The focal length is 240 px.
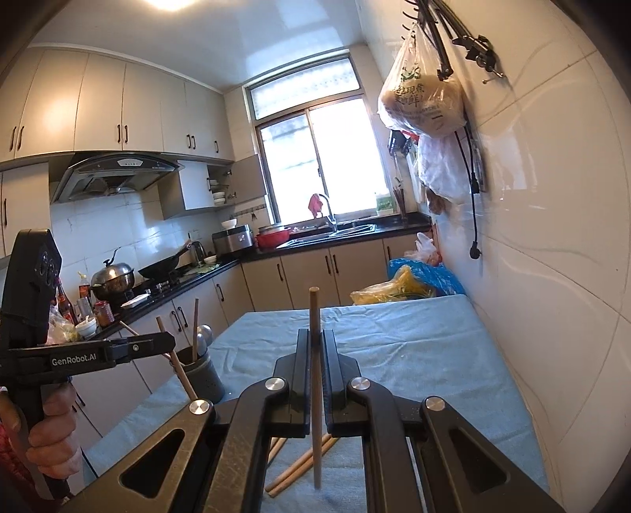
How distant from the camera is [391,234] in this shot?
4.865ft

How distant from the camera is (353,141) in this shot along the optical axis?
1.95 meters

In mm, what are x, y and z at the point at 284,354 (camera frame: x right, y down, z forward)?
(-60, 185, 528)

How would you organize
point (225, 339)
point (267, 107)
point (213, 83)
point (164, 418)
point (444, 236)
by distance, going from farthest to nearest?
point (267, 107) → point (213, 83) → point (444, 236) → point (225, 339) → point (164, 418)

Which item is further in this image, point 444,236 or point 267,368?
point 444,236

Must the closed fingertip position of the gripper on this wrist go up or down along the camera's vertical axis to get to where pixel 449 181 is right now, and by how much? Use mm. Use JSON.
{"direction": "up", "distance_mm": 320}

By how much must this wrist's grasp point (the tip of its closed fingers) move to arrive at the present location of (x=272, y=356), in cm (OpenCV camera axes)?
(-8.8, 15.5, 39.4)

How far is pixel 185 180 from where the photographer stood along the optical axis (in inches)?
63.96

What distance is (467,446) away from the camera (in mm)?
44

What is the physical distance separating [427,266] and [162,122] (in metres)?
1.93

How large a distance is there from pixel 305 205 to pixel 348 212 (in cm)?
43.7

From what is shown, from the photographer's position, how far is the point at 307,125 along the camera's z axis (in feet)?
6.61

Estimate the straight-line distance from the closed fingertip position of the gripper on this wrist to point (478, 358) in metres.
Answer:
0.39

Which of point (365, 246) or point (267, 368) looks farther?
point (365, 246)

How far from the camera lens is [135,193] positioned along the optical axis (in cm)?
144.6

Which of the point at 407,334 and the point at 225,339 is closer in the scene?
the point at 407,334

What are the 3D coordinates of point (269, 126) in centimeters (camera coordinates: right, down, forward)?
(-42.4, -150.5, 214.4)

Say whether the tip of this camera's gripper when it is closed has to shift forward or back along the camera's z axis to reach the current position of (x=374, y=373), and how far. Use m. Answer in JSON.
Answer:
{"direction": "forward", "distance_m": 0.271}

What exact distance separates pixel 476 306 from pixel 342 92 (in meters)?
2.14

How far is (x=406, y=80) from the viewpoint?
1.438 ft

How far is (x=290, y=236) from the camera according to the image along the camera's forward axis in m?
2.21

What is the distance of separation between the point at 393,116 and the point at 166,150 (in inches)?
60.52

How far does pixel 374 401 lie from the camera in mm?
67

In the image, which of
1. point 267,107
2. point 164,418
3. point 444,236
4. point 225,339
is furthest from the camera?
point 267,107

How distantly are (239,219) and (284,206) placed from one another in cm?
48.3

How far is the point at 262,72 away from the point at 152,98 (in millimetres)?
1219

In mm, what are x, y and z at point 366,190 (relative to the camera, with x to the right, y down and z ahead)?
(499, -742, 2052)
